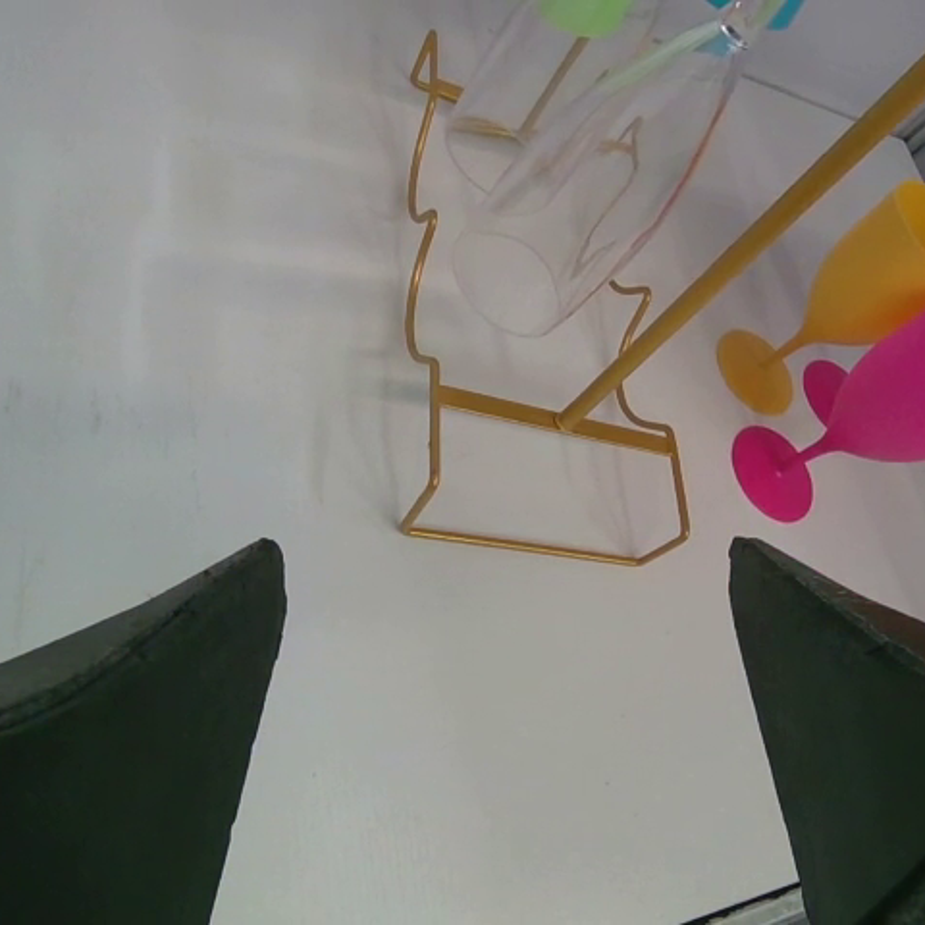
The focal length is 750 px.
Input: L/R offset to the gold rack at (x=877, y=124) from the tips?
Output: Maybe 11.5 centimetres right.
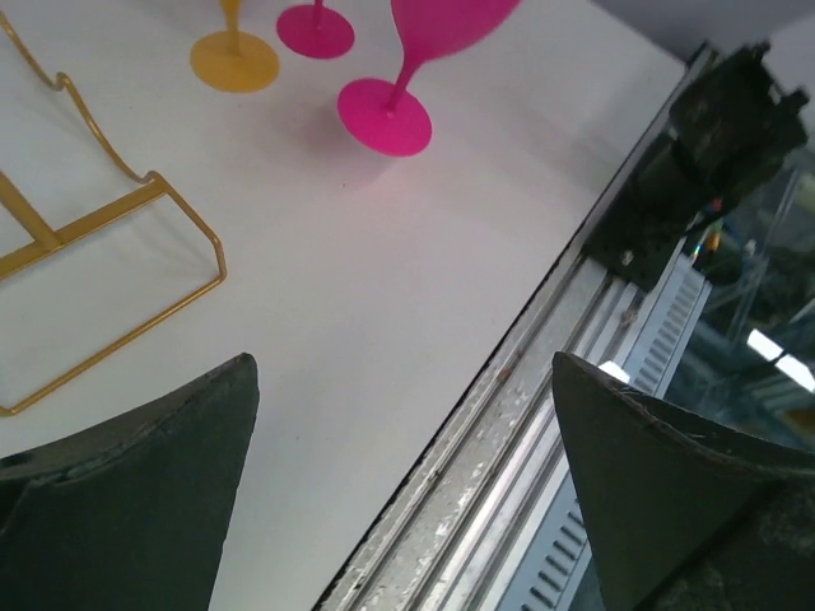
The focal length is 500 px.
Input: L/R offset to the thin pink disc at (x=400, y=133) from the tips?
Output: Maybe 0.4 centimetres left.
